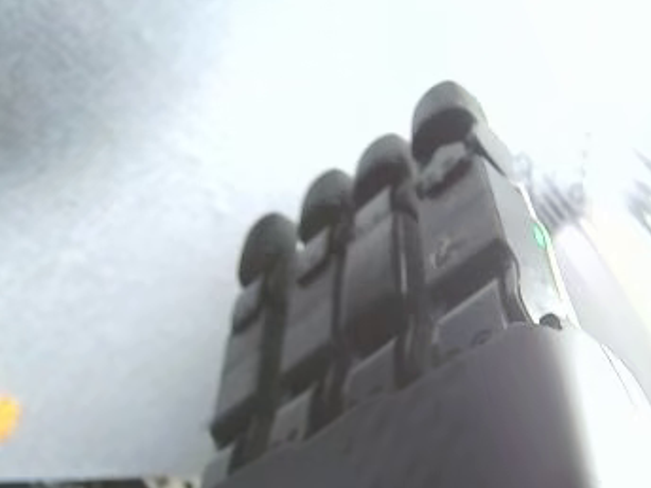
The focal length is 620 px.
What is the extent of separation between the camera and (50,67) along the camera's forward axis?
0.184m

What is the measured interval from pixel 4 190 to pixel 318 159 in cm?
13.8

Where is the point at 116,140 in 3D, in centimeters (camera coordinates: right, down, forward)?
(-7.3, -3.6, 22.0)

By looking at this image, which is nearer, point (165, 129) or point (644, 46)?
point (165, 129)

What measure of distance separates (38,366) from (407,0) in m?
0.245

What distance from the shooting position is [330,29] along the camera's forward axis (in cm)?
23.6

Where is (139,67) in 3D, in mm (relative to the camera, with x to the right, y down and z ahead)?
(-58, -55, 202)

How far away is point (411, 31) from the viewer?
262 mm

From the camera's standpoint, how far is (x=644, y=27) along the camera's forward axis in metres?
0.371

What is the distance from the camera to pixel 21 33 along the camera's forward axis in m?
0.171

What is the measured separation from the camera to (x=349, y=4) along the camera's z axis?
233 mm

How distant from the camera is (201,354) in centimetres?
41.6

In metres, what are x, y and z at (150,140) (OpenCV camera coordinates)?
(-0.063, -0.037, 0.229)

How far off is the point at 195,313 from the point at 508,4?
21.6 centimetres

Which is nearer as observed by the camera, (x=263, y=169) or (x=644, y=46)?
(x=263, y=169)

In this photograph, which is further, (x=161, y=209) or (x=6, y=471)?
(x=6, y=471)

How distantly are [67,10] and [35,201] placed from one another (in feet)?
0.247

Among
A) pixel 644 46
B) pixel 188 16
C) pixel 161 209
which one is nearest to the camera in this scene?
pixel 188 16

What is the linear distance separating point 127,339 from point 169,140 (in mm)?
151

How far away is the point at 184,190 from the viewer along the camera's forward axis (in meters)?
0.262

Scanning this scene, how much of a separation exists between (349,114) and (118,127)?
10.5 cm

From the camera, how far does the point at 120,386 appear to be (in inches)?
15.41

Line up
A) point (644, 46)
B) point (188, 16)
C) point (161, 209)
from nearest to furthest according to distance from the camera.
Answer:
point (188, 16)
point (161, 209)
point (644, 46)
